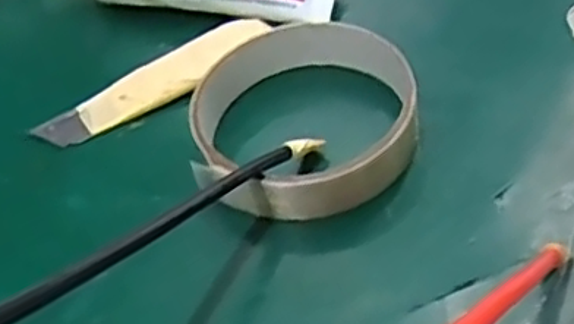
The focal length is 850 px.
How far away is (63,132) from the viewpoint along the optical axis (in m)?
0.348

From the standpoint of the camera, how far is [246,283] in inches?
11.37

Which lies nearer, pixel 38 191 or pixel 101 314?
pixel 101 314

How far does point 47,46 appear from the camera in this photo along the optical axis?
0.394m

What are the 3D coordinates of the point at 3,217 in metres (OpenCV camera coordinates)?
(-0.102, 0.020, 0.322)

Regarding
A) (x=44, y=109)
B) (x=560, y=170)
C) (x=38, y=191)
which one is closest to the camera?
(x=560, y=170)

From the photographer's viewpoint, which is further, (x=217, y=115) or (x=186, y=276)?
(x=217, y=115)

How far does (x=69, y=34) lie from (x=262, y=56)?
105mm

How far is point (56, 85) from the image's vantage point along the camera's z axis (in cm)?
37.4

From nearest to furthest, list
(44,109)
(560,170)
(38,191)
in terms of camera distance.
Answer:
1. (560,170)
2. (38,191)
3. (44,109)

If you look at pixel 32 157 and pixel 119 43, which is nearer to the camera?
pixel 32 157

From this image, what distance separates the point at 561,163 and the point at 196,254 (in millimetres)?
128

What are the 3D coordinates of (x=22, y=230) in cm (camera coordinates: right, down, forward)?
(-9.3, 2.4, 31.5)

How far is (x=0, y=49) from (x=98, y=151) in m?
0.096

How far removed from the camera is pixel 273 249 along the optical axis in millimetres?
297

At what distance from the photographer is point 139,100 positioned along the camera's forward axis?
34.9cm

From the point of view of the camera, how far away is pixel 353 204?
303mm

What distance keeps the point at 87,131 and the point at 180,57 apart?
0.047 m

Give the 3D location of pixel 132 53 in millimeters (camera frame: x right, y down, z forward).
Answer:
(-66, -47, 376)

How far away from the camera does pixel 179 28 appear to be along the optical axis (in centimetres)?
37.8

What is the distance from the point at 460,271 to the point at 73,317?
0.417ft

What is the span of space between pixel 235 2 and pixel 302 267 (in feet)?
0.443

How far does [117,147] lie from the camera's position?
0.341 metres
